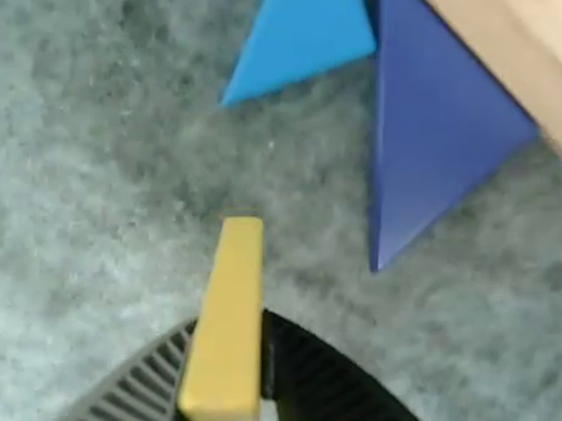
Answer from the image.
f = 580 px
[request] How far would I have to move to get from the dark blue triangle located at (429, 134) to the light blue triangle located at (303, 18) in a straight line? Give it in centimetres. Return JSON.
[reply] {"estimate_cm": 3.6}
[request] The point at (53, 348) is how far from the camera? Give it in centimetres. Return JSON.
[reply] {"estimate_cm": 15.2}
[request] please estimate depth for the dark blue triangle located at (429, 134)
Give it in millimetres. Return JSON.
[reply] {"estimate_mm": 125}
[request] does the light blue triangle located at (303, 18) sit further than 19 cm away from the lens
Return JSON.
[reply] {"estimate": false}
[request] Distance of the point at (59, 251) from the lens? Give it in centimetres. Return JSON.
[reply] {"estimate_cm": 14.4}
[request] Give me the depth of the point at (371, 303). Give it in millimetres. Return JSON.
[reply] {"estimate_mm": 145}
